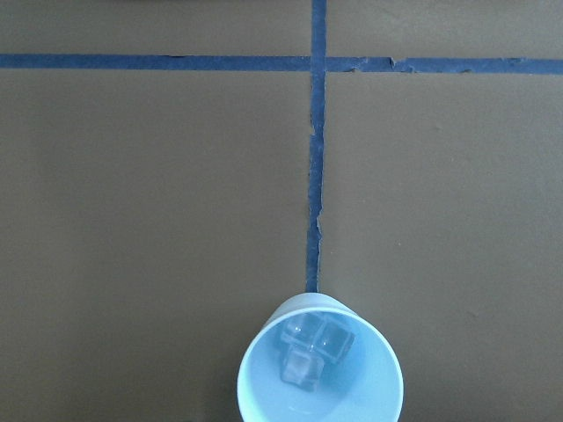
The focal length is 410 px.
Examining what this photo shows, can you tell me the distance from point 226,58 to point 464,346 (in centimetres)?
24.7

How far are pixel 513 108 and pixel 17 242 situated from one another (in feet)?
1.12

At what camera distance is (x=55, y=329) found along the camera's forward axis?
10.78 inches

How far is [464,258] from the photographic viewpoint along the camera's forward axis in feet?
0.88

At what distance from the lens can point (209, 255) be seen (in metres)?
0.27

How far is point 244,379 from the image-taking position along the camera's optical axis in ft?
0.65

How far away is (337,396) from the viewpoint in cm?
24.0

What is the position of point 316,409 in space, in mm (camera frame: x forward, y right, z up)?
(234, 19, -115)

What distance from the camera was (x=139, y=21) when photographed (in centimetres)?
27.0

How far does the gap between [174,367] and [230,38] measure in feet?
0.73

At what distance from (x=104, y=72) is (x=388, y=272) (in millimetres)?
231

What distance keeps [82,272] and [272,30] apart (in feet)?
0.67

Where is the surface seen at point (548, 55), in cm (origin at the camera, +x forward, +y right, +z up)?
(26.4, 17.3, 10.0)

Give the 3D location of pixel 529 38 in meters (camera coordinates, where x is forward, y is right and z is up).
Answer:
(0.264, 0.161, 0.112)

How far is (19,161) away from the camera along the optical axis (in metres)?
0.27

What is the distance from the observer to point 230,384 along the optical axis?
10.70 inches

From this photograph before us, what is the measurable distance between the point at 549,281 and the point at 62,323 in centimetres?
32.5

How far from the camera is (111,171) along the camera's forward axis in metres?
0.27
